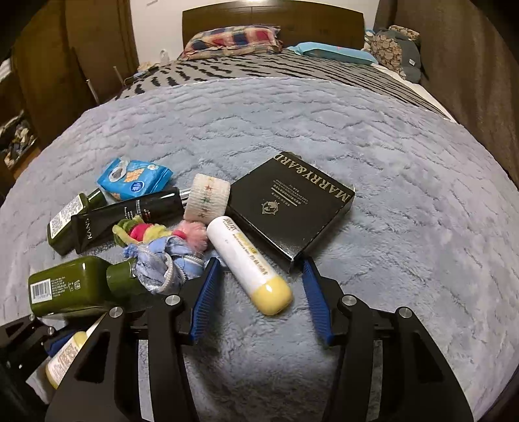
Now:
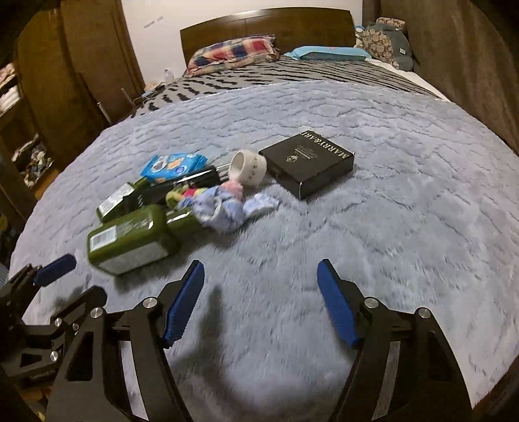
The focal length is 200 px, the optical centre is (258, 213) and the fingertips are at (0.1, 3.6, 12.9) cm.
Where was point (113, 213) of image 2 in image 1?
[62, 235]
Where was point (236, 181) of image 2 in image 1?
[199, 225]
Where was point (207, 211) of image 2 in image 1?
[154, 276]
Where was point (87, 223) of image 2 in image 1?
[42, 236]
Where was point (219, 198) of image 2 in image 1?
[170, 257]
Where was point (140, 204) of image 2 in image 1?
[88, 229]
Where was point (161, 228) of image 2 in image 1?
[99, 291]
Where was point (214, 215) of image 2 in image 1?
[164, 283]
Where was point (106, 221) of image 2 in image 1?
[55, 244]
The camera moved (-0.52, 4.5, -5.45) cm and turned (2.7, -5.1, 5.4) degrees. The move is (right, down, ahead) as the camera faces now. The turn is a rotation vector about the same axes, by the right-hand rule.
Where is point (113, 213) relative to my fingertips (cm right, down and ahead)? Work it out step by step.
In image 1: (62, 235)
Lens distortion: too large to triangulate
Depth by eye ≈ 18.8 cm
Right of the camera ≈ -16.9 cm
Down from the camera ≈ 0.0 cm
From the fingertips = (right, down, depth) - fingertips = (-16.9, 0.0, 18.8) - (0.1, 3.6, 12.9) = (-17.0, -3.6, 5.9) cm
Between the fingers? no
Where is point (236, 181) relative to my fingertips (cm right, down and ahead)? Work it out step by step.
In image 1: (199, 225)
Lens distortion: small
With the camera's turn undone = (199, 225) rotated by (-2.7, 5.1, -5.4) degrees = (219, 239)
Parallax in y = 239 - 181 = 58 px
Pixels from centre = 239 - 213 = 26 px
Depth = (focal length × move down - pixels from centre × move ahead) / parallax = (200 × 4.5 - 26 × (-5.45)) / 58 = (900 - (-141.7)) / 58 = 1041.7 / 58 = 18.0 cm
Right of the camera = (x - centre x) × depth / focal length = (236 - 258) × 18.0 / 200 = -2.0 cm
Down from the camera = (y - centre y) × depth / focal length = (181 - 213) × 18.0 / 200 = -2.9 cm
From the fingertips = (right, down, depth) - fingertips = (-2.0, -2.9, 18.0) - (0.1, 3.6, 12.9) = (-2.1, -6.5, 5.1) cm
Between the fingers? no
